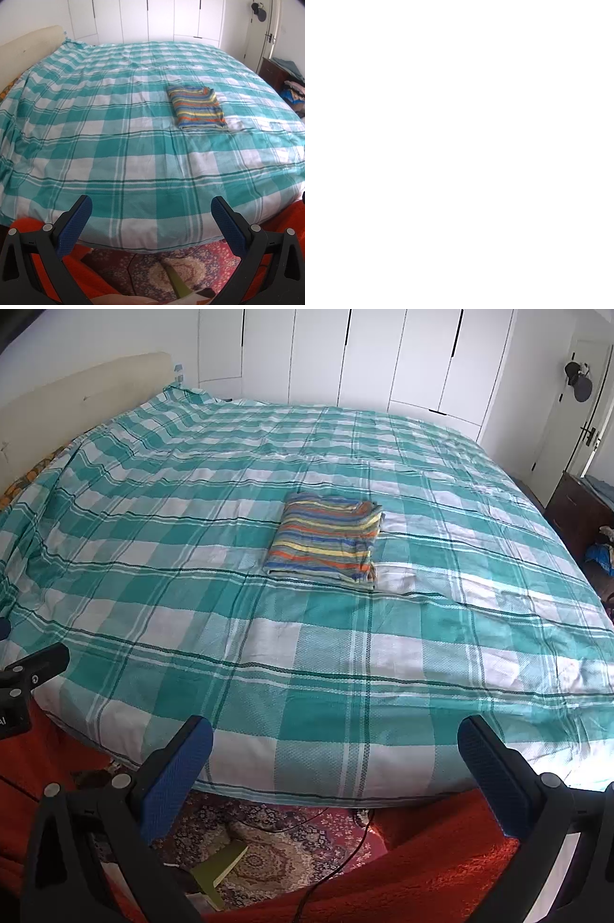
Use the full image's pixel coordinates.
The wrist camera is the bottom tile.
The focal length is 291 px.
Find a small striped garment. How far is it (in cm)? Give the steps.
Position in the image: (326, 537)
Endpoints: (275, 531), (374, 546)
Apparent size = √((374 - 275)² + (546 - 531)²) = 100 px
Actual size ≈ 18.9 cm
Depth = focal length × actual size / apparent size = 291 × 18.9 / 100 = 55.0 cm
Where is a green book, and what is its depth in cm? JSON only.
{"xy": [220, 866], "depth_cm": 36.7}
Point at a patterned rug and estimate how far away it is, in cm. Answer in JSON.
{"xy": [277, 853], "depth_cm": 58.5}
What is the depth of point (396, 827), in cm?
36.3
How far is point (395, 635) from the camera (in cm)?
42.4
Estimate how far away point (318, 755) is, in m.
0.298
